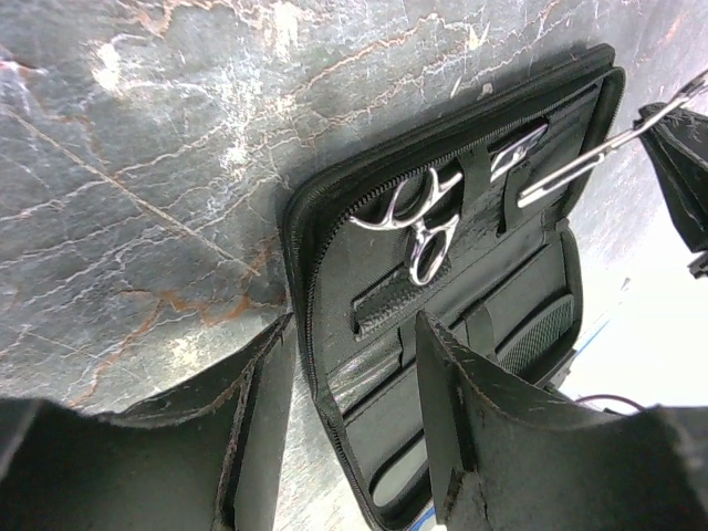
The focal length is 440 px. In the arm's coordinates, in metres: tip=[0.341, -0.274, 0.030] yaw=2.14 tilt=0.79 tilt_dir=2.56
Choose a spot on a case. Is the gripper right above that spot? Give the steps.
Case: pixel (531, 321)
Spot straight below the gripper: (327, 301)
Offset right in the image ≈ 0.160 m
Offset up in the image ≈ -0.095 m
Image right, in the arm's axes = (cos(yaw), sin(yaw)) = (cos(2.14), sin(2.14)) = (-0.539, 0.842)
Image up, in the arm's axes = (-sin(yaw), cos(yaw)) = (-0.842, -0.539)
Move = offset right × image right + offset up × image up = 0.160 × (-0.539, 0.842) + (-0.095) × (-0.842, -0.539) = (-0.006, 0.186) m
Goal = tip + move = (0.341, -0.274) + (-0.006, 0.186) = (0.335, -0.088) m
Length of the move = √((-0.006)² + 0.186²) = 0.186 m
Lined up (within 0.02 m)? 0.186 ≥ 0.02, so no
